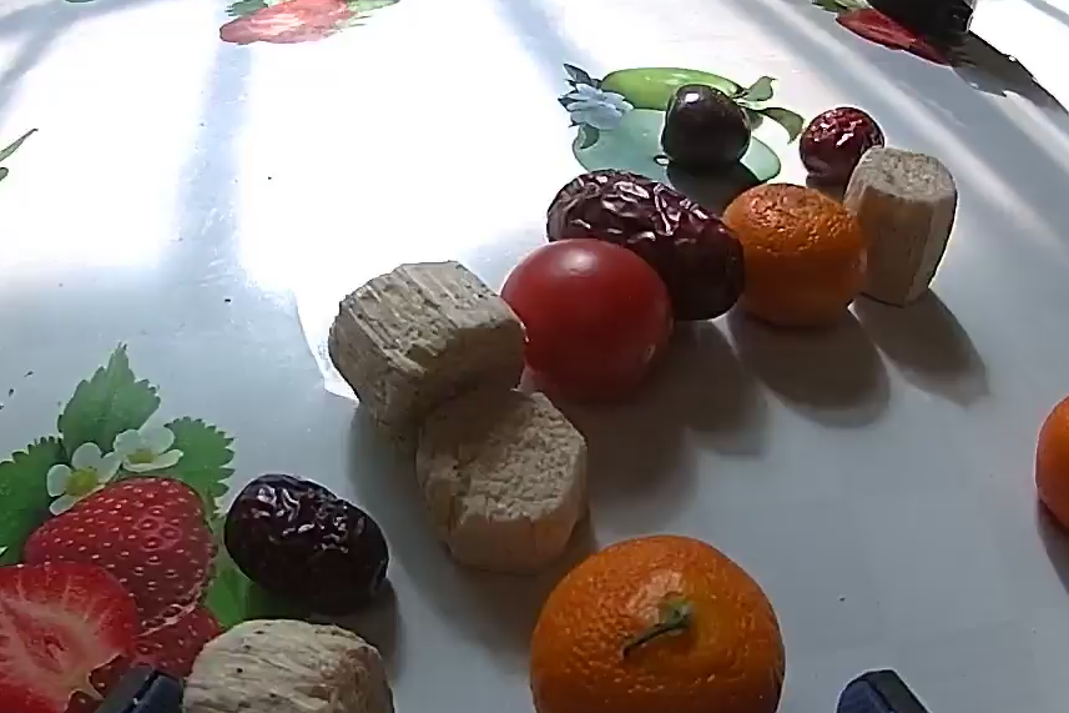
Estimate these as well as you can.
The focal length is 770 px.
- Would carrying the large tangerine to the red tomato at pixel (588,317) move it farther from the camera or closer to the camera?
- Farther
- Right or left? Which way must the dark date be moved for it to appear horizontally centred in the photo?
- Right
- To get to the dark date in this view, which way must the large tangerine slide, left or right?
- Left
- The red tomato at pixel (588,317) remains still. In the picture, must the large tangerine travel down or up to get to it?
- Up
